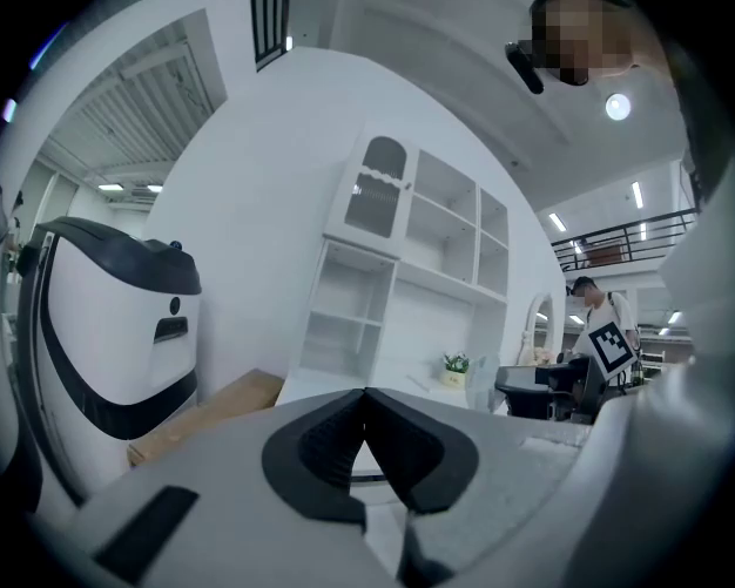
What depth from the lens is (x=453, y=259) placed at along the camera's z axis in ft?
3.071

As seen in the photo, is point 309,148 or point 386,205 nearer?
point 386,205

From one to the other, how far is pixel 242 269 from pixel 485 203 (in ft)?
4.737

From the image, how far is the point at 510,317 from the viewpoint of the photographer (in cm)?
118.7

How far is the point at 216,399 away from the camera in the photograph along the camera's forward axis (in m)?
0.373

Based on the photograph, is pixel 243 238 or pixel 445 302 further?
pixel 445 302

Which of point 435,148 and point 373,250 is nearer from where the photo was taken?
point 373,250

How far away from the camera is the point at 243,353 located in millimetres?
700

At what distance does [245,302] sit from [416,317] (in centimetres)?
86.4

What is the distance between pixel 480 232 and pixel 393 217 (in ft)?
1.745

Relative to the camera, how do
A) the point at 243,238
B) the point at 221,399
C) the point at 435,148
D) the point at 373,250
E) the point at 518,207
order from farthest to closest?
1. the point at 518,207
2. the point at 435,148
3. the point at 243,238
4. the point at 373,250
5. the point at 221,399

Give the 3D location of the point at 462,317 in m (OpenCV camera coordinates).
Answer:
(0.595, 0.146, 1.035)

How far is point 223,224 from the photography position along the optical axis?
2.349 feet

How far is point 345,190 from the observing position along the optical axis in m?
0.621

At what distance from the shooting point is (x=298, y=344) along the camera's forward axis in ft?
1.876

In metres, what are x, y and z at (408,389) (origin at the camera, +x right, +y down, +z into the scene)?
(0.181, 0.422, 0.718)

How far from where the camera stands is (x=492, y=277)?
96.0cm

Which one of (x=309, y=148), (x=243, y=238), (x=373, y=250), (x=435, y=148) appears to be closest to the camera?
(x=373, y=250)

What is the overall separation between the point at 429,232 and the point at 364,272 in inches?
18.45

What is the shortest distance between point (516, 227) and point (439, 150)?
970 millimetres

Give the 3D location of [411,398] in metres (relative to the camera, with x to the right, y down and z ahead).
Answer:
(0.026, 0.062, 0.094)

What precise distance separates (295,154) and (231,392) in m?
1.191

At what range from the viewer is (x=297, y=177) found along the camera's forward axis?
825 mm
